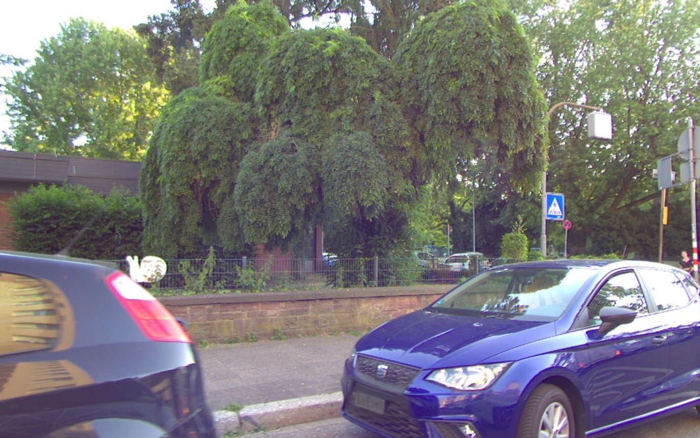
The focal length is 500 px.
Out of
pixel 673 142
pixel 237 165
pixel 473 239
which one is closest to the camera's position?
pixel 237 165

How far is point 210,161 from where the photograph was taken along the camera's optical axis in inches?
357

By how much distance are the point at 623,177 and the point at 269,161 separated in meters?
29.0

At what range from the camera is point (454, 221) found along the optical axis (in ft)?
141

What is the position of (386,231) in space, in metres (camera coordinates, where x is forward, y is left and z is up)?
(10.54, -0.74, -0.27)

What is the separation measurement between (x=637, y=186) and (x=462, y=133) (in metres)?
35.1

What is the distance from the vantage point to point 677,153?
9.65 meters

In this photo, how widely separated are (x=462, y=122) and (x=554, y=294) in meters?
3.99

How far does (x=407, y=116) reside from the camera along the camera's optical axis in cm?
881

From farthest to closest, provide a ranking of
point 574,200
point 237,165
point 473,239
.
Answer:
point 473,239 > point 574,200 > point 237,165

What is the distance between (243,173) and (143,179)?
295 centimetres

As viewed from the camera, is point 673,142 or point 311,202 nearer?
point 311,202

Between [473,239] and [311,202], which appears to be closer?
[311,202]

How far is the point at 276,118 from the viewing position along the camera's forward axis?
29.4ft

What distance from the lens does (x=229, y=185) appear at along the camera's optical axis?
9.18 m

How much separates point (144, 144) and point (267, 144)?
10.7 ft

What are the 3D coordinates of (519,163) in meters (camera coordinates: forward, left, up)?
(9.28, -3.07, 0.97)

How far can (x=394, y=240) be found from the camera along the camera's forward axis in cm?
1083

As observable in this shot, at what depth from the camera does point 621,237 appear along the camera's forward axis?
92.8ft

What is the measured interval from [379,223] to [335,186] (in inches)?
106

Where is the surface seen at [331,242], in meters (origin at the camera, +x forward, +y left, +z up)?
(11.41, 0.43, -0.51)

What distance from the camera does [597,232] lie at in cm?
2877

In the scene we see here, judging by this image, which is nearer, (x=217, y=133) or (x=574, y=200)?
(x=217, y=133)
